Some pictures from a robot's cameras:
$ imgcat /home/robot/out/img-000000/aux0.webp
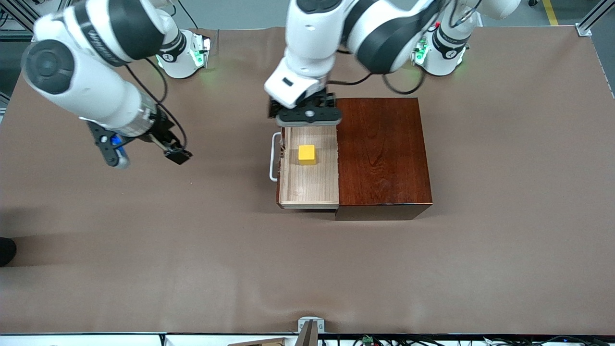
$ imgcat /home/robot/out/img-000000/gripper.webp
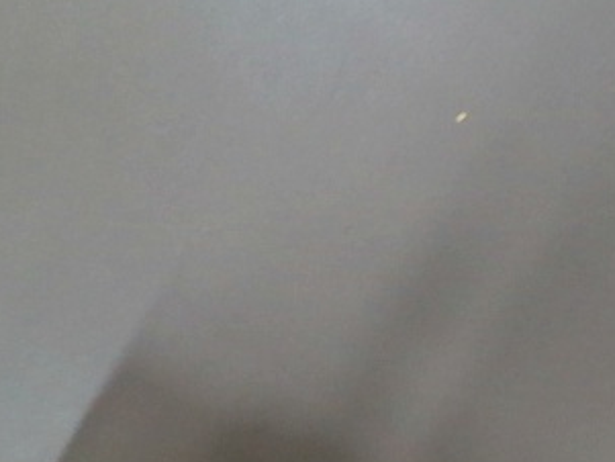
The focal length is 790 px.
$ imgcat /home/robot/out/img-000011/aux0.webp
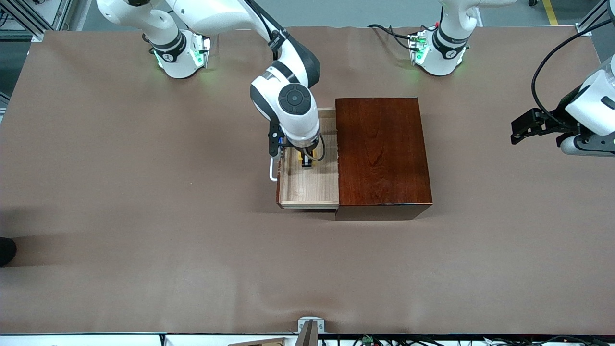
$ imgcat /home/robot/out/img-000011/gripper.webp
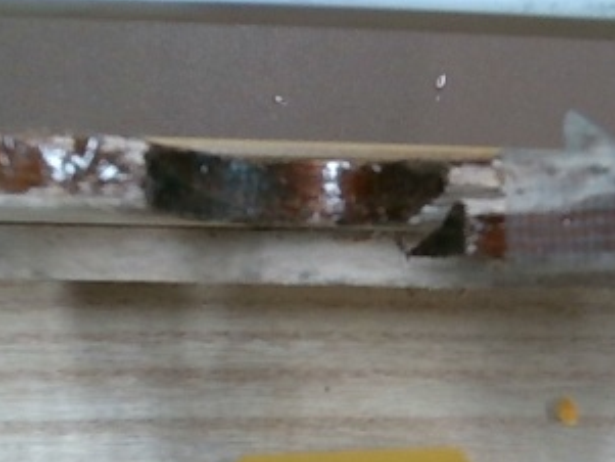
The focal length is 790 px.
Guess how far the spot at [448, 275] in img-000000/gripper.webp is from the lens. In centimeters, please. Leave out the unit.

50.4

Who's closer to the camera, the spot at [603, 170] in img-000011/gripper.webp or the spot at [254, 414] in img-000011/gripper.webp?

spot at [603, 170] in img-000011/gripper.webp

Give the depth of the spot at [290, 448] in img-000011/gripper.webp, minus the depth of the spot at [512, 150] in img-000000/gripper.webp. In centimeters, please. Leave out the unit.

-32.7

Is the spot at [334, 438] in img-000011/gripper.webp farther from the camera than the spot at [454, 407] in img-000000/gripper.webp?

No.

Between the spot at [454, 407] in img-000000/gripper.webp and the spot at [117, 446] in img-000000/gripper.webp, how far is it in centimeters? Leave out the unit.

22.4

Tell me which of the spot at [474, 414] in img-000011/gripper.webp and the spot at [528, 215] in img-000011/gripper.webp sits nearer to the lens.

spot at [528, 215] in img-000011/gripper.webp

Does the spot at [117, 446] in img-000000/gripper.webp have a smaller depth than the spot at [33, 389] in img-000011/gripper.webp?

No.

